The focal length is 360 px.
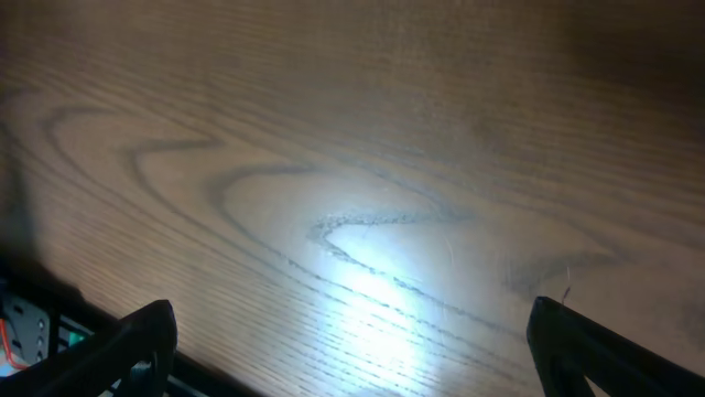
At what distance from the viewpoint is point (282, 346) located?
28.7 centimetres

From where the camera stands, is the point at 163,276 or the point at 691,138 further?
the point at 163,276

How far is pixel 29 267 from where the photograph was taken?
1.261ft

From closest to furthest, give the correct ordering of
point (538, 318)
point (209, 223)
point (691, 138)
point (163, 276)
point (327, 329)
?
1. point (538, 318)
2. point (691, 138)
3. point (327, 329)
4. point (209, 223)
5. point (163, 276)

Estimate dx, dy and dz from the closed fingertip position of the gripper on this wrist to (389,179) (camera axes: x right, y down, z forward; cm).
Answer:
(2.7, -4.7, 14.5)

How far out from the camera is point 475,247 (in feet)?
0.747

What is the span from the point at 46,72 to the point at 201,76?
0.594 feet

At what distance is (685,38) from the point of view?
0.592 feet

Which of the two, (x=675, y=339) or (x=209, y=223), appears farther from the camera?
(x=209, y=223)

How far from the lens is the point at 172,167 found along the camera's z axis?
300 millimetres

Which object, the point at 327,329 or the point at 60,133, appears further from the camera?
the point at 60,133

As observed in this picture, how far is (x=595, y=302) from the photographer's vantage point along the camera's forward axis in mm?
209

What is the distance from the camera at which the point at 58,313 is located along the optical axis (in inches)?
13.74

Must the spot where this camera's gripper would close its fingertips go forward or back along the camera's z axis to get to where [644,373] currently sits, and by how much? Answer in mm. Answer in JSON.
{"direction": "back", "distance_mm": 36}

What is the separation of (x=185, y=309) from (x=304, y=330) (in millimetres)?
118

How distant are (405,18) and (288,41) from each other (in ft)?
0.274

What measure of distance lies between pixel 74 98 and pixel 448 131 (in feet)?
1.109

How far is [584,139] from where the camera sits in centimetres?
20.0

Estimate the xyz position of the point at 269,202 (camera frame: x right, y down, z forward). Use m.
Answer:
(-0.061, 0.004, 0.273)

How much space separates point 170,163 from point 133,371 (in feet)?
0.824

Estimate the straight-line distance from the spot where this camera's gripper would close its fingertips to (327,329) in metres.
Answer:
0.188

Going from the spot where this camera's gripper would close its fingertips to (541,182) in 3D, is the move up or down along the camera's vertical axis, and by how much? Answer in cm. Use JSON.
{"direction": "up", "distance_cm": 4.3}

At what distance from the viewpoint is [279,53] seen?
0.835 feet

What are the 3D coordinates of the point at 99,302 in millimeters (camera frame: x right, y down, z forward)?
(-249, 106, 354)

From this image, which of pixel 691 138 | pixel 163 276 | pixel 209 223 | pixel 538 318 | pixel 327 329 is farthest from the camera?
pixel 163 276

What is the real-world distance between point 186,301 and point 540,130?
0.307 meters

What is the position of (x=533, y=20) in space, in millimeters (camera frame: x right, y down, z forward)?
(105, -100, 201)
